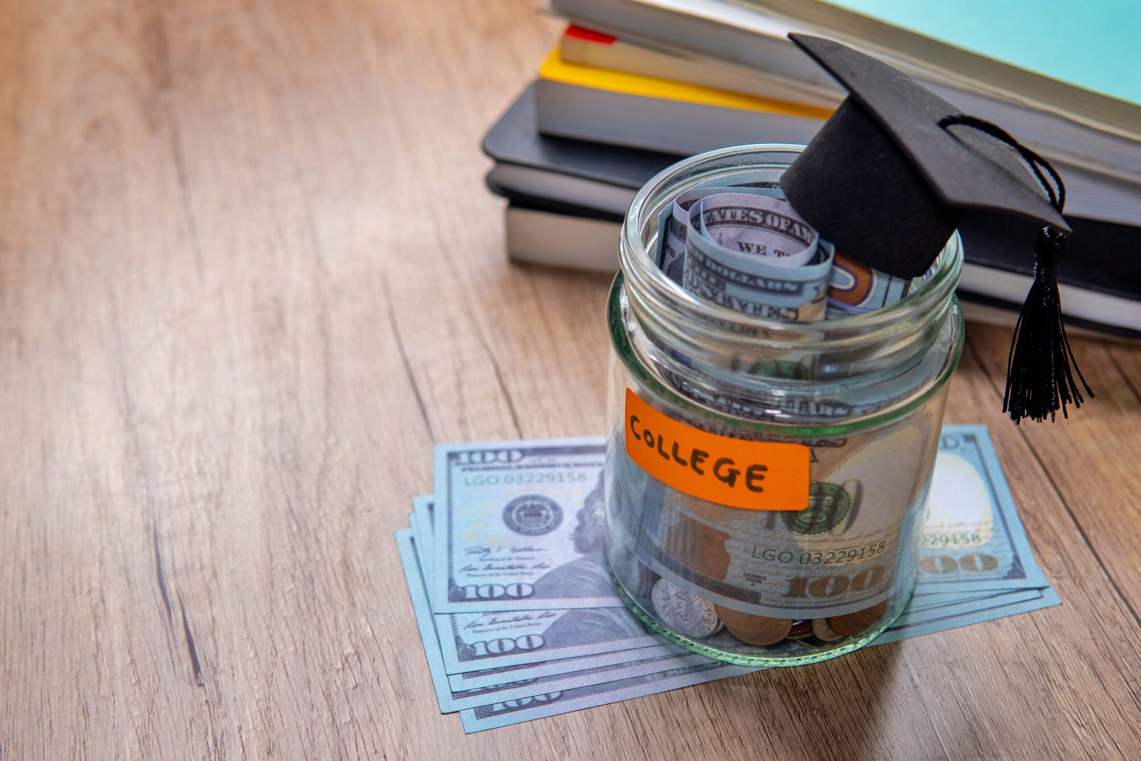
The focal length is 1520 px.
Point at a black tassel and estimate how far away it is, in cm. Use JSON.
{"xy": [1040, 308], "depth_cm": 36.7}
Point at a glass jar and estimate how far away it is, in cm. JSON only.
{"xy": [770, 401], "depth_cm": 34.8}
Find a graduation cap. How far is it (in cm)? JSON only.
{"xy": [924, 199], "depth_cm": 33.4}
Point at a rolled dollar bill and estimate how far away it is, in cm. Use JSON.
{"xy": [756, 258], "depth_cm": 33.6}
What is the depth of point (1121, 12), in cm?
47.1
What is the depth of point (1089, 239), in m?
0.47
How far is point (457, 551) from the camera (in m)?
0.43
